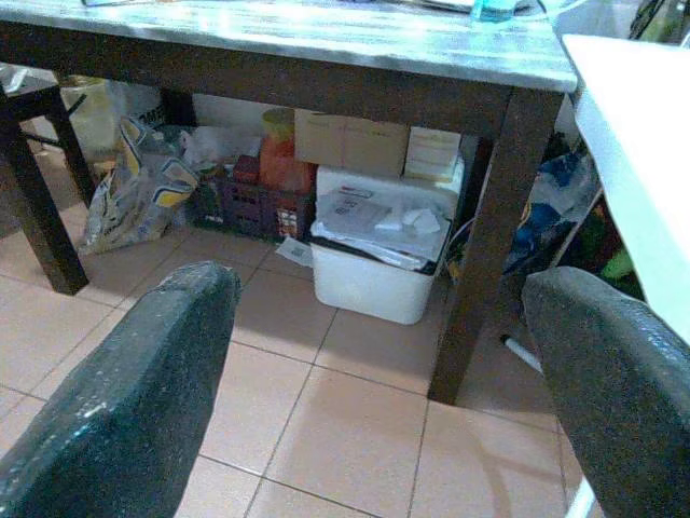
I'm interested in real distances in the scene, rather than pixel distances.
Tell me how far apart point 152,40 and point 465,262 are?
59.9 centimetres

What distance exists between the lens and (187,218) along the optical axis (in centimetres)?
142.8

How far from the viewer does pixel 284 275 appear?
4.119 feet

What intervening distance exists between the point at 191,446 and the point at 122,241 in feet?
4.57

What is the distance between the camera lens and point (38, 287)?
1.18m

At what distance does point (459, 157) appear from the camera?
3.833ft

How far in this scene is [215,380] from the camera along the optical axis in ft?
0.29

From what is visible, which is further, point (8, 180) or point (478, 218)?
point (8, 180)

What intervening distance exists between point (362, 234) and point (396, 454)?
0.47m

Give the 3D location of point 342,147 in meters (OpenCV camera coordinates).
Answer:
(-0.010, -0.280, 1.152)

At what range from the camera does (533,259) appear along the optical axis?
3.467 feet

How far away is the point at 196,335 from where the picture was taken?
78 mm

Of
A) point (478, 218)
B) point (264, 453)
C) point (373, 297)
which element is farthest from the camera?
point (373, 297)

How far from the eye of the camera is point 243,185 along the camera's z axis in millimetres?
1312

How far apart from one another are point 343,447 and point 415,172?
701 mm

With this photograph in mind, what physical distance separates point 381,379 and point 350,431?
14.3 cm

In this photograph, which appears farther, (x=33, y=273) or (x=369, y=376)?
(x=33, y=273)

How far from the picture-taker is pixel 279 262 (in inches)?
51.04

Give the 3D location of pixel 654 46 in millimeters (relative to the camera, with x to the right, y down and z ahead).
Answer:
(482, -323, 685)

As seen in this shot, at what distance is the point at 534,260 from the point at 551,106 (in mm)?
591

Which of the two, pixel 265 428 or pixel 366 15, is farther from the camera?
pixel 265 428

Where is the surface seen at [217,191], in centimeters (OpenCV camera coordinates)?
(-39.8, -19.3, 135.4)

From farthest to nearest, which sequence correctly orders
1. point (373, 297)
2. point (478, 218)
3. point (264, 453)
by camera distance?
point (373, 297), point (264, 453), point (478, 218)
